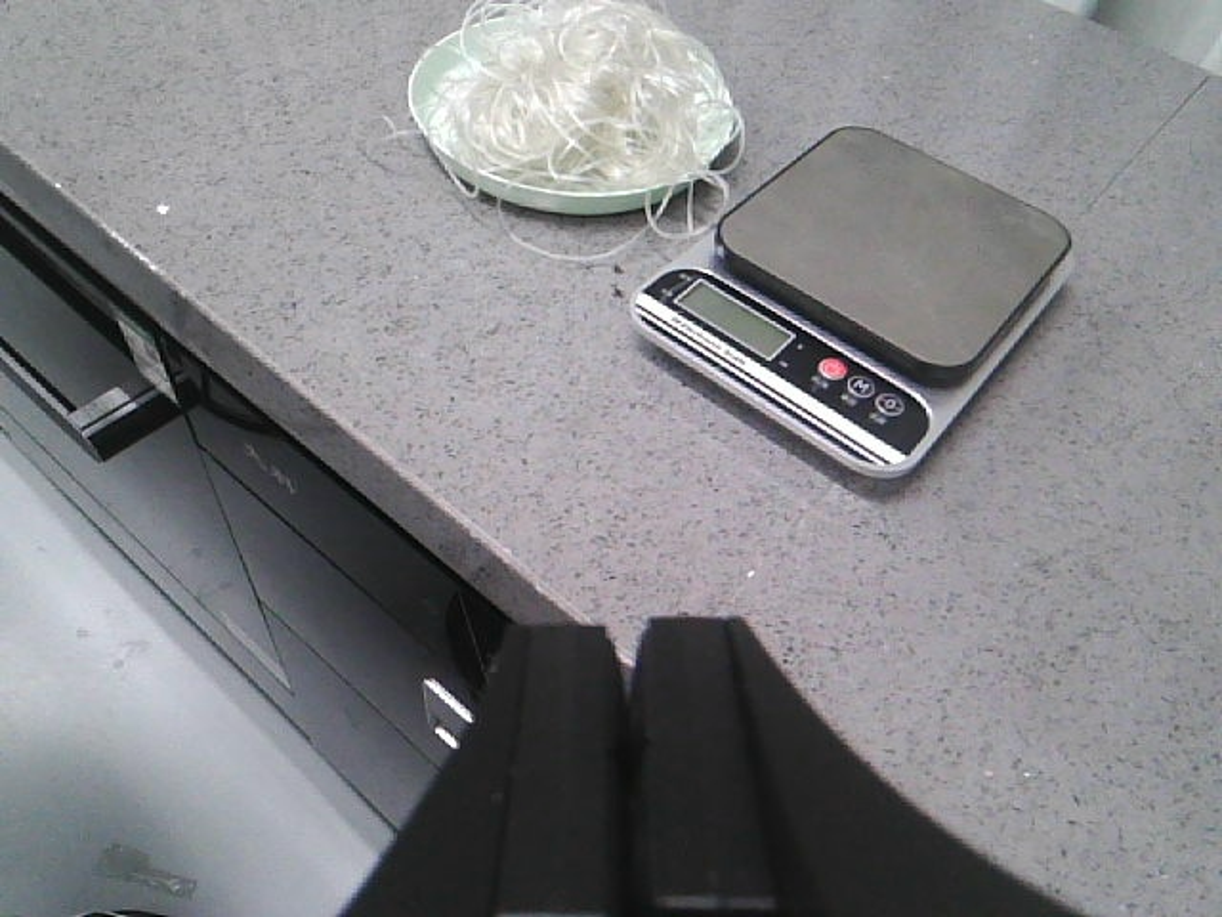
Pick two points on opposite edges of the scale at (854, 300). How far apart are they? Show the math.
Actual span ≈ 14.0 cm
Opposite edges: (740, 204), (991, 372)
Apparent span = √((991 - 740)² + (372 - 204)²) = 302 px
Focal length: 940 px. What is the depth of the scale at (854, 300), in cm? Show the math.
Depth = focal length × actual span / apparent span = 940 × 14.0 / 302 = 43.6 cm
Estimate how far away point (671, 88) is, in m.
0.489
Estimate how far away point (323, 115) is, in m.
0.536
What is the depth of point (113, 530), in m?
1.212
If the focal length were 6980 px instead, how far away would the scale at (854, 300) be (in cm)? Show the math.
Depth = focal length × actual span / apparent span = 6980 × 14.0 / 302 = 323.6 cm
